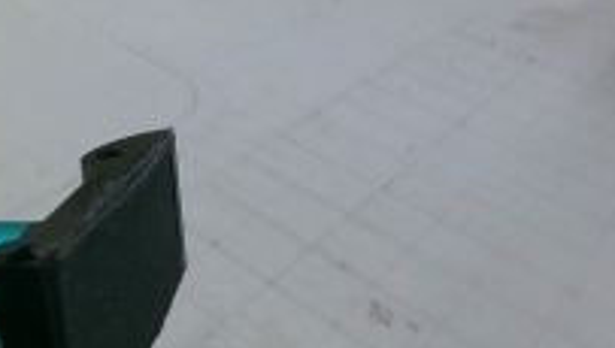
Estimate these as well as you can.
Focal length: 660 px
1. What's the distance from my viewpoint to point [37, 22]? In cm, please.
The depth is 32.1 cm.
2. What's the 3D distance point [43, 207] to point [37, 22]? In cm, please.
It's about 13.8 cm.
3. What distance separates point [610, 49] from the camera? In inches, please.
Roughly 13.5 in.
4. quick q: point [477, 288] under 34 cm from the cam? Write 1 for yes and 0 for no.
1
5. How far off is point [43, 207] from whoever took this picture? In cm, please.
Close to 22.1 cm.
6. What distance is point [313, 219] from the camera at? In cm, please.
22.2 cm from the camera.
